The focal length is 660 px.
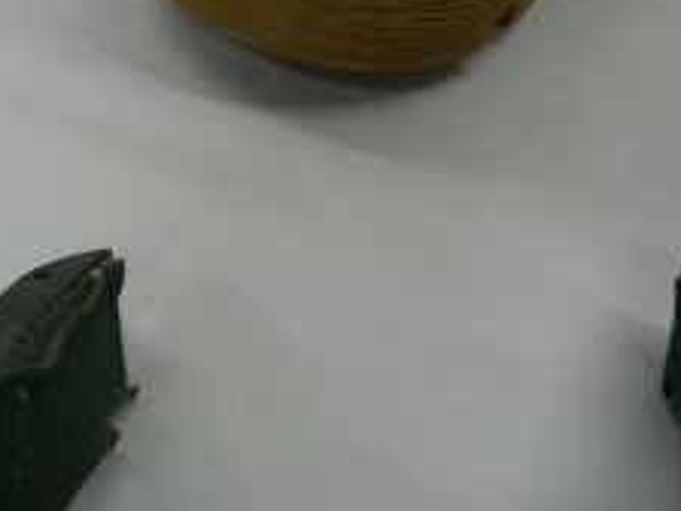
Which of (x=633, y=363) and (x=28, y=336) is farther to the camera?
(x=633, y=363)

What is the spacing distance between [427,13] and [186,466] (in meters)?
0.081

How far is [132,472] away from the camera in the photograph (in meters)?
0.096

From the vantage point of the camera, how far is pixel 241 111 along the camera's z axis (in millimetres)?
127

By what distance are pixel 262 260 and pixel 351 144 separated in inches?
1.13

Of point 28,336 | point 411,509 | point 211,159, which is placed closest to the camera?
point 28,336

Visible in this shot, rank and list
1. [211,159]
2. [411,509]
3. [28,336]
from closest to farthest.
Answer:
[28,336] < [411,509] < [211,159]

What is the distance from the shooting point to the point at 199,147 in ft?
0.404

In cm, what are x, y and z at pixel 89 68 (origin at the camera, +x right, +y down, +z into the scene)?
(-5.1, -3.8, 13.2)

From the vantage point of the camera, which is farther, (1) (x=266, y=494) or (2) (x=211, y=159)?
(2) (x=211, y=159)

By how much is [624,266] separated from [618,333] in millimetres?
12

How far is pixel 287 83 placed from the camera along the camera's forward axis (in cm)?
13.0

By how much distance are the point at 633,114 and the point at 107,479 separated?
0.113 metres

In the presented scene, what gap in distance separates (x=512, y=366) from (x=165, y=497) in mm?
55

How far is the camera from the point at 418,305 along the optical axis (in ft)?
0.356

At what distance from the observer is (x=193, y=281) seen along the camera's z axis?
0.362 ft

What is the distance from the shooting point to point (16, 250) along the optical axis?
113 mm

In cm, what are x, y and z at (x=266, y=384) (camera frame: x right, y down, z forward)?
(-1.1, 2.0, 10.2)

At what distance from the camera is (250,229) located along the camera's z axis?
115 millimetres

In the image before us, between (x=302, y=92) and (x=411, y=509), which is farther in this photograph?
(x=302, y=92)

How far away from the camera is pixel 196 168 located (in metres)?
0.121

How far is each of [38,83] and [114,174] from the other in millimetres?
29

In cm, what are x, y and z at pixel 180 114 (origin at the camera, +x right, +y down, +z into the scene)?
(-3.1, -2.7, 12.7)
